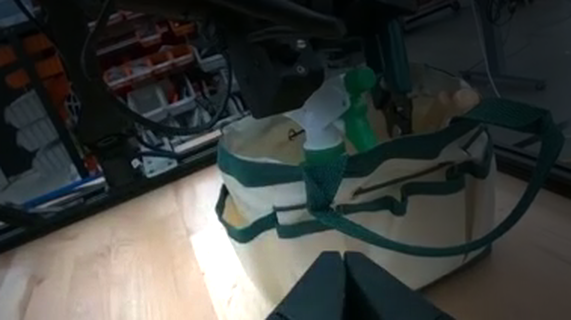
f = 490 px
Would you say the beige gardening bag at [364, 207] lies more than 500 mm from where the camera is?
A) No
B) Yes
A) No
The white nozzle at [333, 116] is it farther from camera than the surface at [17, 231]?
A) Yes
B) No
B) No
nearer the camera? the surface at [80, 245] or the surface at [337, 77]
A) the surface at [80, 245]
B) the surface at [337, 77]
B) the surface at [337, 77]
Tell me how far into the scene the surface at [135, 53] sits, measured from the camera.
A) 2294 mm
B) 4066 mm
A) 2294 mm
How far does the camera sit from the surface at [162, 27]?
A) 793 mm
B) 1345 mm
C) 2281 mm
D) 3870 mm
C) 2281 mm
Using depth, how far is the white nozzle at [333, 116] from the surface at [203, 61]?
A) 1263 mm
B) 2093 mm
B) 2093 mm
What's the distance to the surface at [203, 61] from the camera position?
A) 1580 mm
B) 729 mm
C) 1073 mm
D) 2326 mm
D) 2326 mm
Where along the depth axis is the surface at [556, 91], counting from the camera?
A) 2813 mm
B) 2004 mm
A) 2813 mm
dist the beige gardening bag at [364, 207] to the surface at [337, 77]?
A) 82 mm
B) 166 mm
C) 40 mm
A) 82 mm
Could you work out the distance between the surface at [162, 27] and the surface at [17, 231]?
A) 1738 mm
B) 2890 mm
A) 1738 mm
